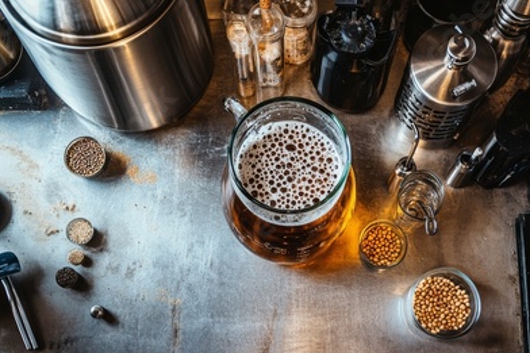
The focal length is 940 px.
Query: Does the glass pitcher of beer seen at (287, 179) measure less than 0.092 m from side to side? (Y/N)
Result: N
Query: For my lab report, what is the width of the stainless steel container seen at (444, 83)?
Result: 0.091 m
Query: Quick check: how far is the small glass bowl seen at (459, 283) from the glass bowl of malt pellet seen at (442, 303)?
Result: 0.033 m
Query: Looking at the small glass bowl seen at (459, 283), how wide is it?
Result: 0.090 m
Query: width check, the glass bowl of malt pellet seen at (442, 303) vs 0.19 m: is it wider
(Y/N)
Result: N
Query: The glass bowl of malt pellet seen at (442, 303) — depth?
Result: 1.111 m
